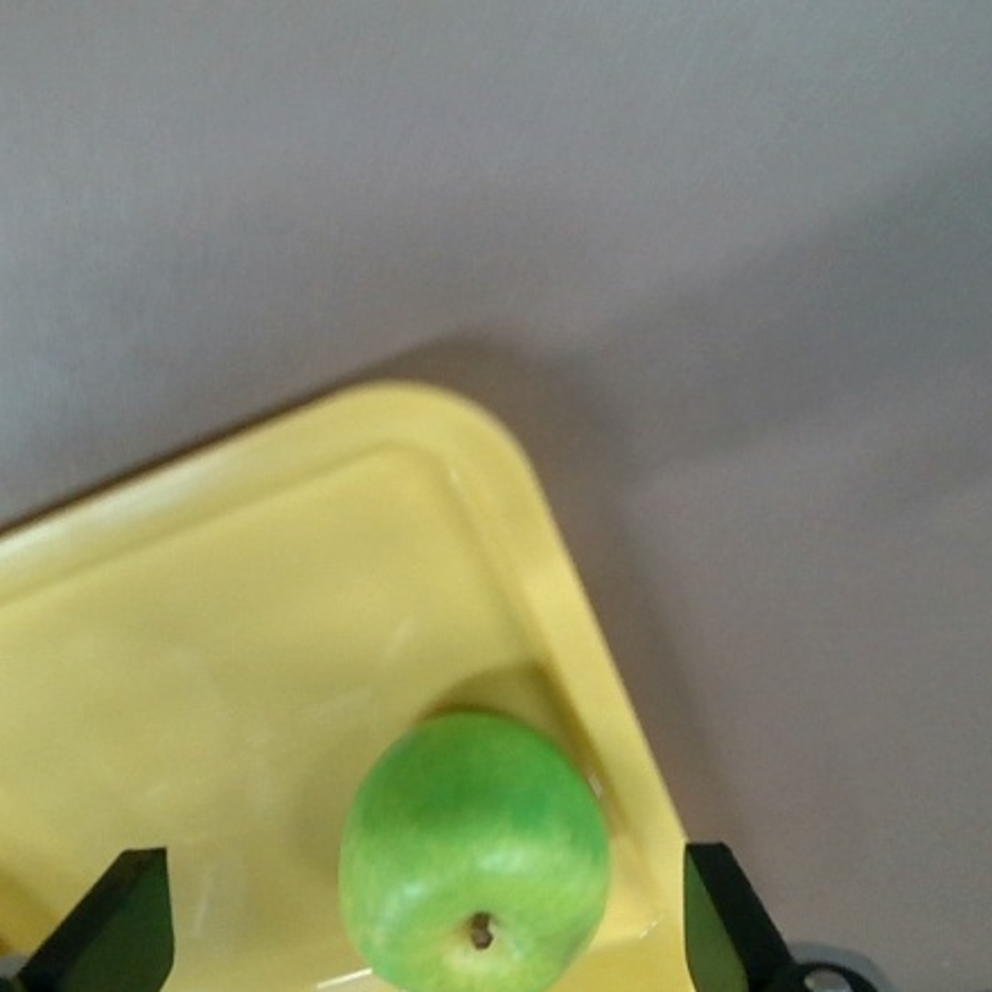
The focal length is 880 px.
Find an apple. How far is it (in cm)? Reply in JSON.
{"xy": [472, 844], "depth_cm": 23.2}
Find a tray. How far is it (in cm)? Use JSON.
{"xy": [176, 663], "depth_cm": 28.2}
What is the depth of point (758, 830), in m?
0.31
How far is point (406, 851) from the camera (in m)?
0.23
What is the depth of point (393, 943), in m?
0.24
